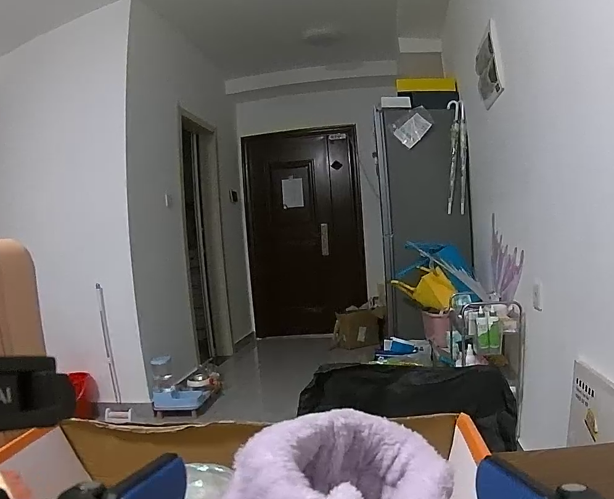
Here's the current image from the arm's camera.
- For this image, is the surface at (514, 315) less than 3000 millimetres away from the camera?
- yes
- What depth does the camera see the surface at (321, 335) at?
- Maybe 460.1 centimetres.
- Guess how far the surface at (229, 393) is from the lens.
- Around 295.7 centimetres.
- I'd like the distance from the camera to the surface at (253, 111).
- Close to 463.3 centimetres.
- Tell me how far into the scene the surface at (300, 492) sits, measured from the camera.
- 12.2 centimetres, roughly.
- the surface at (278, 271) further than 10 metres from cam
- no
